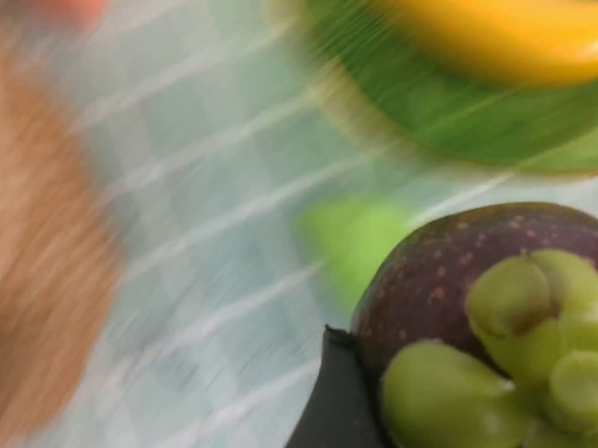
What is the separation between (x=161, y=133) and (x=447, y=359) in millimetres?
219

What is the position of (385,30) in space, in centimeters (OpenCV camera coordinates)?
(4.0, -9.0, 26.4)

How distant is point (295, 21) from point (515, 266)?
9.16 inches

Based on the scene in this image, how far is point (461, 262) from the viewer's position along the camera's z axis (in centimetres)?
9.8

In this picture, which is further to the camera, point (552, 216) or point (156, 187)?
point (156, 187)

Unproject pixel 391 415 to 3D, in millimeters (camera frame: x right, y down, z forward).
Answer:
(14, 30, 88)

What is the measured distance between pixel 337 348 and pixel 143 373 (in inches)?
6.94

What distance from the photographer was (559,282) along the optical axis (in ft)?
0.27

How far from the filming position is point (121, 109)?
0.909 ft

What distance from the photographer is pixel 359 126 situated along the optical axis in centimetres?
27.5

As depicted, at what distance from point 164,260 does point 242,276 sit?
38 millimetres

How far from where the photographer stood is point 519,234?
0.10m

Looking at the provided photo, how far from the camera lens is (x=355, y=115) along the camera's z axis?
27.6cm

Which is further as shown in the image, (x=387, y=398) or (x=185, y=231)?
(x=185, y=231)

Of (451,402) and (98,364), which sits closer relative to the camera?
(451,402)

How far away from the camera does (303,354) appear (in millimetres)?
259

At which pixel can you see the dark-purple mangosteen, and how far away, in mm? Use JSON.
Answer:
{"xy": [463, 280], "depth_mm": 95}

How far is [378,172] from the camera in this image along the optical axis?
270mm
